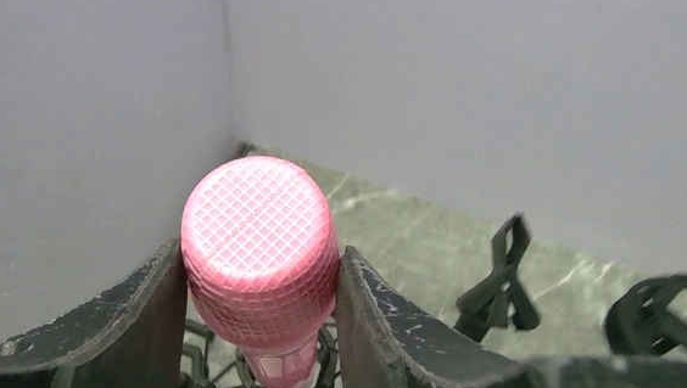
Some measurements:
1. the camera and the point at x=390, y=259 less than 1500 millimeters apart?
A. Yes B. No
A.
2. In this picture, how far from the camera is the point at x=468, y=135?
A. 598 millimeters B. 373 millimeters
A.
3. Tell me the distance from the viewpoint to the point at x=132, y=32.
A. 438 millimeters B. 307 millimeters
A.
4. Where along the depth axis is the point at x=218, y=246, counting from the camera?
A. 119 millimeters B. 78 millimeters
A.
5. The point at x=90, y=194 and the point at x=468, y=135: distance?
A. 397 millimeters B. 751 millimeters
A.
6. How much distance separates the camera from the point at x=593, y=237?
A. 342 millimeters B. 640 millimeters C. 1199 millimeters
B.
7. Which one is deeper in the image, the point at x=90, y=194 or the point at x=440, y=235?
A. the point at x=90, y=194 B. the point at x=440, y=235
B.
